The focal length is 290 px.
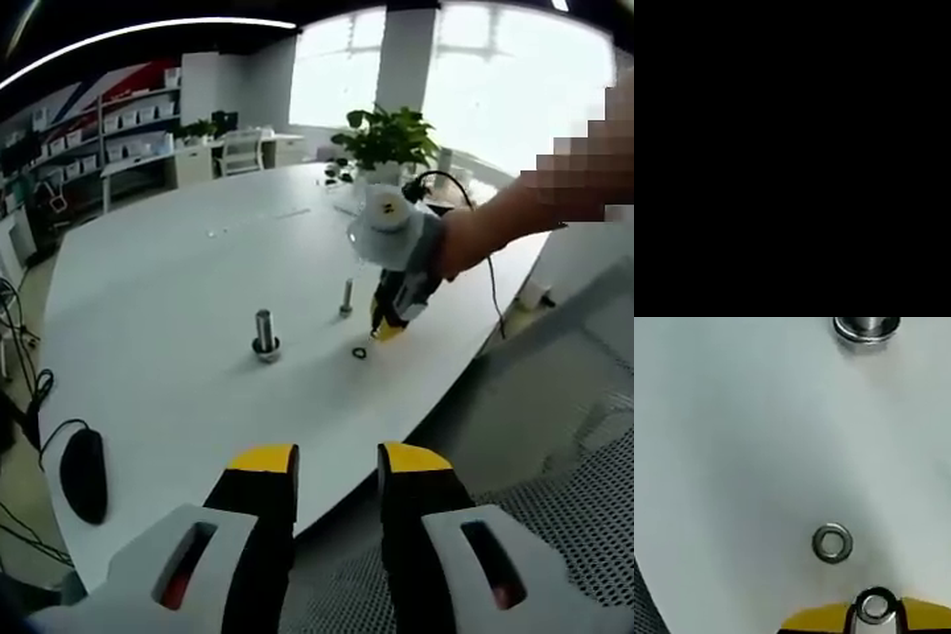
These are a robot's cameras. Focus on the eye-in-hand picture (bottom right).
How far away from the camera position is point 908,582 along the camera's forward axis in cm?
12.4

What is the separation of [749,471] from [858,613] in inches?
3.59

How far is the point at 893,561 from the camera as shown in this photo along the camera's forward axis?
128 mm

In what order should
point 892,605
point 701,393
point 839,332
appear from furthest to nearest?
1. point 701,393
2. point 839,332
3. point 892,605

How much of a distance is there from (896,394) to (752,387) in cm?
8.3

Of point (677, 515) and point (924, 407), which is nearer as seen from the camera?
point (924, 407)

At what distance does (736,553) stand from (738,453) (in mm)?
54

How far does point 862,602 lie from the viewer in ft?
0.399

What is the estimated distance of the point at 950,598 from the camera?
0.384 ft

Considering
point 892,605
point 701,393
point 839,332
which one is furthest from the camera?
point 701,393

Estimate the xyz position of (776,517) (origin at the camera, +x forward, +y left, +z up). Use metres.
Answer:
(0.145, 0.009, -0.021)

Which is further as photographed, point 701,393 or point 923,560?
point 701,393

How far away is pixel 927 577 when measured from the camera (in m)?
0.122

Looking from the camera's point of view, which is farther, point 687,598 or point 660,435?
point 660,435

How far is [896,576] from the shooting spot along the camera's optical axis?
0.126 meters

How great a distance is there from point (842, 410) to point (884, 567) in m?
0.084

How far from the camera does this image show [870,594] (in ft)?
0.398

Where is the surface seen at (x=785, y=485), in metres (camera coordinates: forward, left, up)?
(0.147, 0.004, -0.005)

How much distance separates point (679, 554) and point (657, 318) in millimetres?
193

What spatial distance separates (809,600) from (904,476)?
0.080 metres

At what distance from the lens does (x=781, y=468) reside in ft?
0.489

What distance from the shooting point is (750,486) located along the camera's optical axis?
0.152 meters

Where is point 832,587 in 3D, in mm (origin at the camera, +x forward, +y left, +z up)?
(133, -18, -56)
